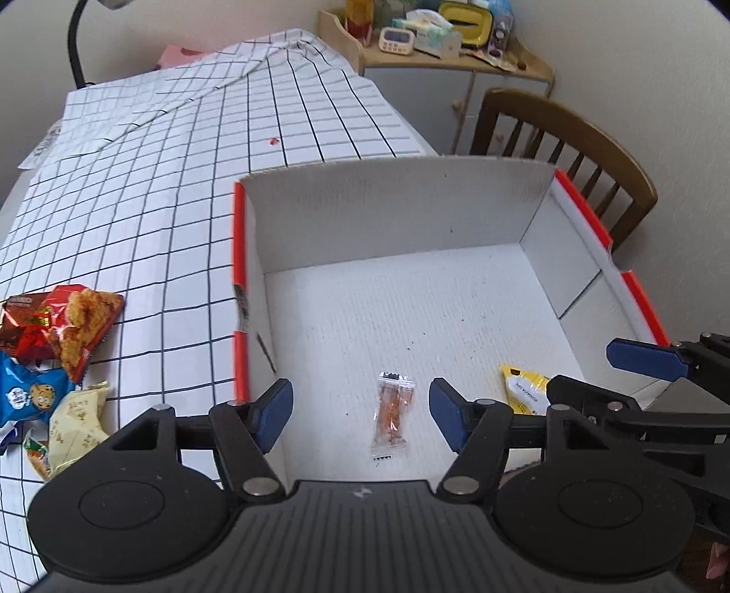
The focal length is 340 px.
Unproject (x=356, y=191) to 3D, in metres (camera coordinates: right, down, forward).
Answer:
(-0.004, -0.088, 0.257)

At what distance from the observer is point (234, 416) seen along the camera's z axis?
0.296ft

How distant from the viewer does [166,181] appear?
386mm

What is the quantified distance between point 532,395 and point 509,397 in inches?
1.17

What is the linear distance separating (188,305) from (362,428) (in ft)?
0.627

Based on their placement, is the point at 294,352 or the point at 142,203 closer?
the point at 294,352

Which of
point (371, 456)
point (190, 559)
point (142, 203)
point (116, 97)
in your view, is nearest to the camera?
point (190, 559)

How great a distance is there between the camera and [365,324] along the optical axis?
290 mm

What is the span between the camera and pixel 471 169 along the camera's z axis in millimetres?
259

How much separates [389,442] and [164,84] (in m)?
0.815

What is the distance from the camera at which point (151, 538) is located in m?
0.039

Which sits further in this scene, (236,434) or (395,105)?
(395,105)

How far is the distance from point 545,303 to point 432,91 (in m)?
0.635

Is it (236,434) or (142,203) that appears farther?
(142,203)

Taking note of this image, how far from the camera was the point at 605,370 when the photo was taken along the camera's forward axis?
0.239 metres

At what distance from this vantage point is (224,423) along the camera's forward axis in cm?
8.5

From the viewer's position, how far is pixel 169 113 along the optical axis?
49.9cm

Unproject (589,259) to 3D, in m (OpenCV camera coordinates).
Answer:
(0.196, -0.038, 0.246)

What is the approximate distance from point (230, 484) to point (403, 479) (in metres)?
0.195

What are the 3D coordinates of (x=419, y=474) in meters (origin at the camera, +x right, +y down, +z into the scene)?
(0.043, 0.125, 0.226)

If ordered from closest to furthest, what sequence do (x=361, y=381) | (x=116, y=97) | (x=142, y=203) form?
(x=361, y=381), (x=142, y=203), (x=116, y=97)

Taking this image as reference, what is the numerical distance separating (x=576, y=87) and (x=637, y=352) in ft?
3.070

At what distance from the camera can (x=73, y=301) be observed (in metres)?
0.217
